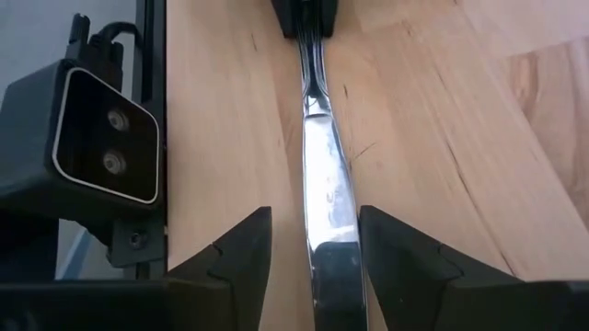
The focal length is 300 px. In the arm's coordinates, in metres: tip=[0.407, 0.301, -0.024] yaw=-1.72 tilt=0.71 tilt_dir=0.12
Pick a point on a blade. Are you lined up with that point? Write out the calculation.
Blade: pixel (328, 184)
Going straight down, the gripper lands at: (320, 217)
Error right in the image ≈ 0.003 m
Error up in the image ≈ 0.012 m
Image right, in the arm's axes = (cos(yaw), sin(yaw)) = (cos(-1.72), sin(-1.72)) = (-0.149, -0.989)
Image up, in the arm's axes = (-sin(yaw), cos(yaw)) = (0.989, -0.149)
Move = error right × image right + error up × image up = 0.003 × (-0.149, -0.989) + 0.012 × (0.989, -0.149) = (0.011, -0.005) m
Target = tip + move = (0.407, 0.301) + (0.011, -0.005) = (0.418, 0.296) m
Distance to move = √(0.011² + (-0.005)²) = 0.012 m
Lined up (within 0.02 m)? 0.012 < 0.02, so yes
